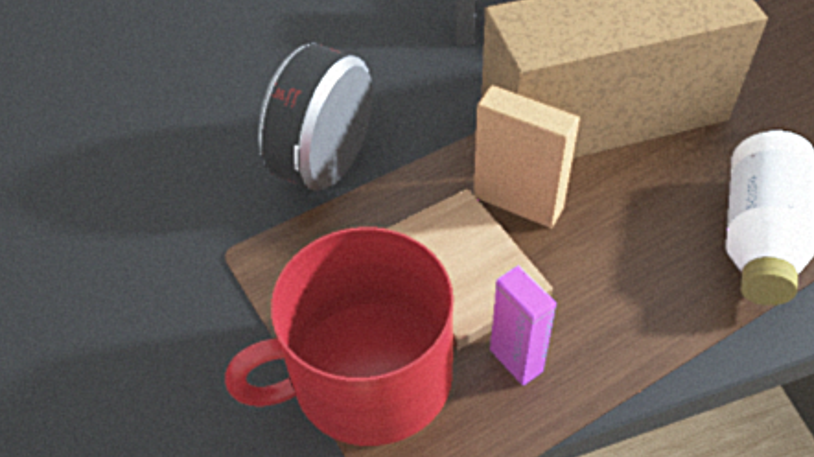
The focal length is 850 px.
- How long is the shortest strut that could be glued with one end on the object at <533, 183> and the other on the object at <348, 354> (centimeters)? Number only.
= 9.5
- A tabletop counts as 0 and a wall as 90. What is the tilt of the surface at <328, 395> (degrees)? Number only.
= 90
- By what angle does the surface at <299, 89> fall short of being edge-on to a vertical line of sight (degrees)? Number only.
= 68
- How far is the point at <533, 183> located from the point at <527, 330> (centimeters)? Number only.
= 11.8
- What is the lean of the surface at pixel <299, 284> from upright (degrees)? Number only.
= 0
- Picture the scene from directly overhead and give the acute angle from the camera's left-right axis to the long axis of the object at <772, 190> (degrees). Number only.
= 75
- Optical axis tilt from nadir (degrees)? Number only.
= 38
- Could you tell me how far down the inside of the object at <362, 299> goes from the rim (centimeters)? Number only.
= 7.0
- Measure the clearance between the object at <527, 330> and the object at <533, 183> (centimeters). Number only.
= 8.4
